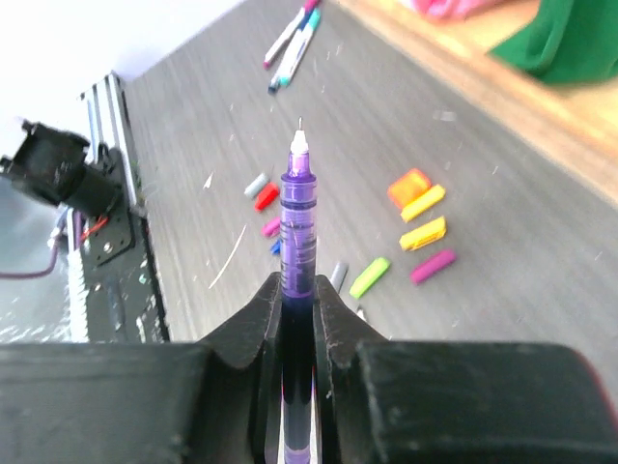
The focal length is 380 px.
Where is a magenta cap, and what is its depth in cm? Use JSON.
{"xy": [445, 258], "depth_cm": 32.4}
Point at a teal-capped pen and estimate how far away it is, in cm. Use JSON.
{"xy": [310, 28], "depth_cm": 52.0}
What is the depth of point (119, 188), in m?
0.537
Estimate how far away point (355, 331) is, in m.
0.088
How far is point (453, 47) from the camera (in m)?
0.353
